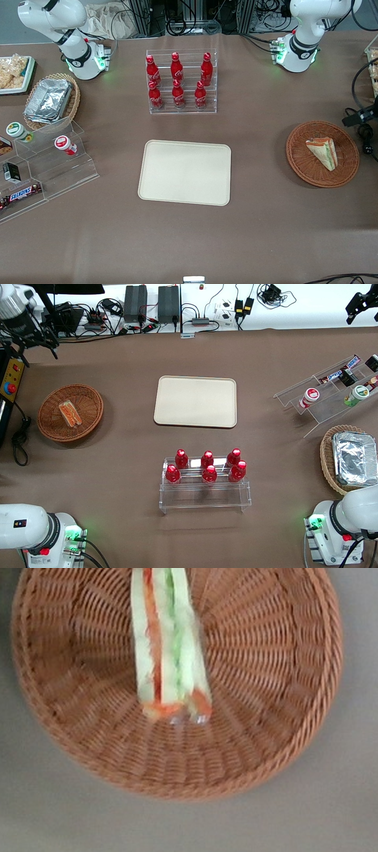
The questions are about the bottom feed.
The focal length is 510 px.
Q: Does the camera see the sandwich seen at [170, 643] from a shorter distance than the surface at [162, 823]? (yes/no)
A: Yes
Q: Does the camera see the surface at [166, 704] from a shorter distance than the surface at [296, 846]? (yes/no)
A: Yes
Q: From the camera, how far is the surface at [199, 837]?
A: 55.8 cm
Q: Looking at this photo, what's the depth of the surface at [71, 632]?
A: 49.0 cm
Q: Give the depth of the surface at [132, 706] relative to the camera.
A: 50.6 cm
